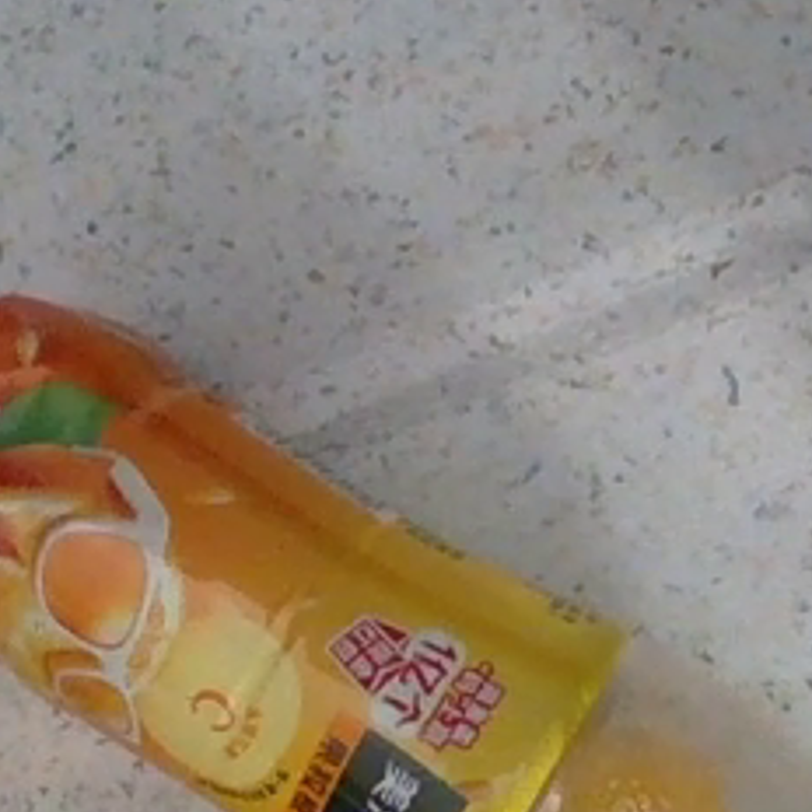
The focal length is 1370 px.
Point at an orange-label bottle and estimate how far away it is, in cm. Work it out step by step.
Position in the image: (376, 694)
Edges: (133, 743), (303, 466)
Apparent size = √((303 − 133)² + (743 − 466)²) = 325 px
True size ≈ 5.2 cm
Distance = focal length × true size ÷ apparent size = 1370 × 5.2 ÷ 325 = 21.9 cm
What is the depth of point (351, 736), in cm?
20.4
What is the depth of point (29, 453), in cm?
22.4
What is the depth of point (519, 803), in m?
0.195
